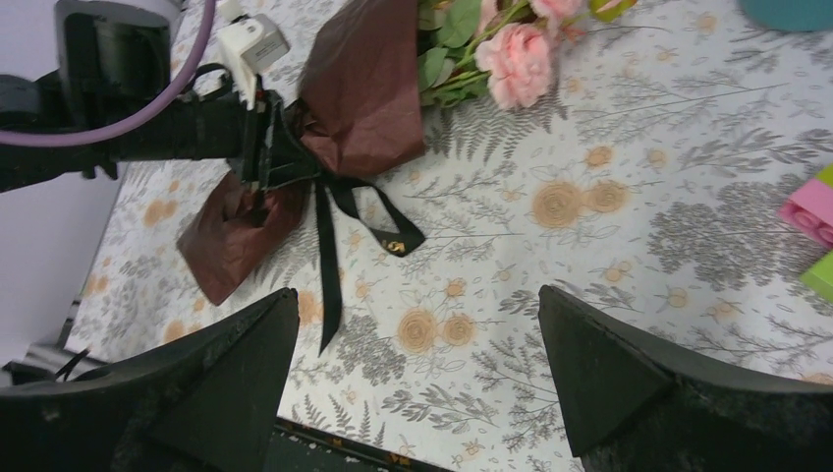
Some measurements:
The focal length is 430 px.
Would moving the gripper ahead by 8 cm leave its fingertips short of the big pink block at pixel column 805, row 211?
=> yep
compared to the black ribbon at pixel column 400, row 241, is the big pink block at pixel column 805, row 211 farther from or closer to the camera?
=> closer
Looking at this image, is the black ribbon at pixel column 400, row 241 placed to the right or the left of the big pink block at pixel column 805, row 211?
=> left
